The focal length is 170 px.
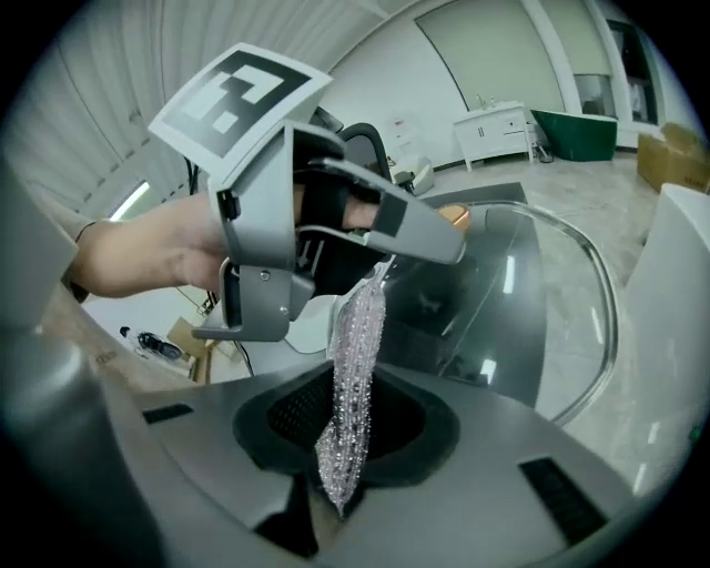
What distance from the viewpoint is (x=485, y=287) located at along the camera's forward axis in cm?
13.6

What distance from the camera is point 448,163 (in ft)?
7.587

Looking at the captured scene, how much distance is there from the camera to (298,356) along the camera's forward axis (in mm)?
226

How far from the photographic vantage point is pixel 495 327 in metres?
0.109

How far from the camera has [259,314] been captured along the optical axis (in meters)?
0.105

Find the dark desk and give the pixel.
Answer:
[518,193]

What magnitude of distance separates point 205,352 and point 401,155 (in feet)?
17.320

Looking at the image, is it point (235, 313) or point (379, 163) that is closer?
point (235, 313)

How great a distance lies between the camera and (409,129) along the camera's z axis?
2.149 meters

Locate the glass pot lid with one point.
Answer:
[555, 334]

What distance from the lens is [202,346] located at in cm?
245.6

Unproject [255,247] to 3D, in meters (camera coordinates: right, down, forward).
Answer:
(-0.057, -0.019, 0.089)

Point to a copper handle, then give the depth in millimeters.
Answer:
(454, 214), 120 millimeters

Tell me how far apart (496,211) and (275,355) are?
0.413 metres

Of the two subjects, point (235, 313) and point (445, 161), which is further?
point (445, 161)

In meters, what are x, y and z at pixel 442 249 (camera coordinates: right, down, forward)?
(0.064, -0.023, 0.112)

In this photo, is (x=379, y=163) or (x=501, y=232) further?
(x=379, y=163)

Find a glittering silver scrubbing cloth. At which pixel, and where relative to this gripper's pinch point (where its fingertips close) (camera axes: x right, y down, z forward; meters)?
(355, 365), offset (0.008, -0.019, -0.043)

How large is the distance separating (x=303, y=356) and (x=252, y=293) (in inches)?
6.21

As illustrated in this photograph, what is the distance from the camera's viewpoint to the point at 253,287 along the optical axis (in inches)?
3.90

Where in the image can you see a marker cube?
(240,94)

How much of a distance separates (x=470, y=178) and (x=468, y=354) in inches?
105.25
